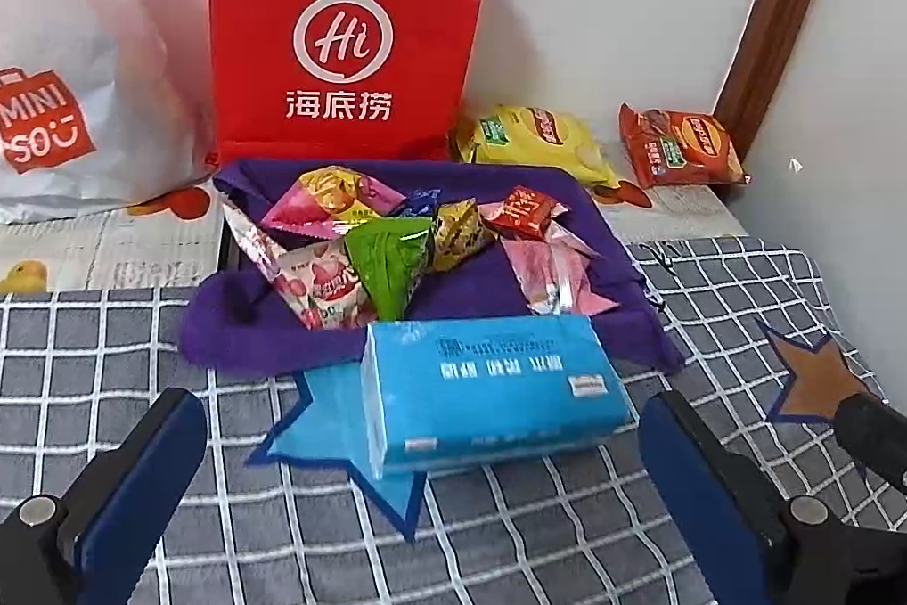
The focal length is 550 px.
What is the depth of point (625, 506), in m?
0.317
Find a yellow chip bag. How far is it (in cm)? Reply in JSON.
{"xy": [513, 134], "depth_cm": 57.5}
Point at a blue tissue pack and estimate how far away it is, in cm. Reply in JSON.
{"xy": [459, 392], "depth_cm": 30.7}
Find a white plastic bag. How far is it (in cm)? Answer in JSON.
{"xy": [38, 58], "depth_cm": 32.4}
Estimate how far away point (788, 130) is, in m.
0.638
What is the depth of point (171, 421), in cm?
9.3
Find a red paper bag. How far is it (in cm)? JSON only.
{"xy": [345, 2], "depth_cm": 41.5}
